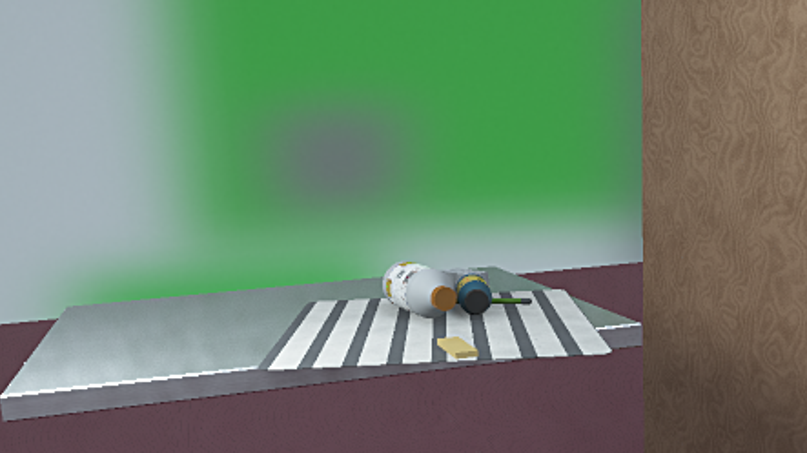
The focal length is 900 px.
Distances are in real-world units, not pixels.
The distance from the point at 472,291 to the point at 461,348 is 182 millimetres.
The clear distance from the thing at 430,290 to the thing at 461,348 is 100 millimetres.
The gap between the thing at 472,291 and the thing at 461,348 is 121 millimetres.
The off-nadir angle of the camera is 84 deg.
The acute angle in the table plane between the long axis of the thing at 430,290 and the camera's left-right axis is 69 deg.
